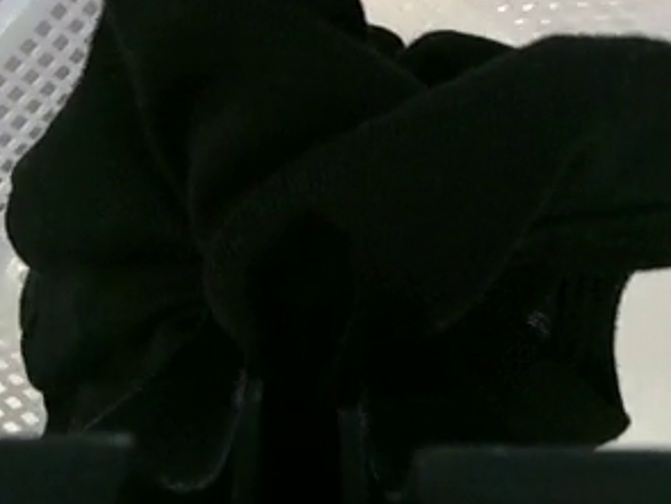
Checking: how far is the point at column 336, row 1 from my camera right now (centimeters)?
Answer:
13.5 cm, roughly.
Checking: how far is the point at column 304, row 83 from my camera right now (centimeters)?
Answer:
The depth is 12.4 cm.
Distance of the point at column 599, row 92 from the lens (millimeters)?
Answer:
The camera is 117 mm from the point at column 599, row 92.
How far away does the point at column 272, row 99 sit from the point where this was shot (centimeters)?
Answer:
About 12.3 cm from the camera.
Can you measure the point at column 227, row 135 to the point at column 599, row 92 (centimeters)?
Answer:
Around 5.1 cm.
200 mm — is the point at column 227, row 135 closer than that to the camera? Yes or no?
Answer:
yes
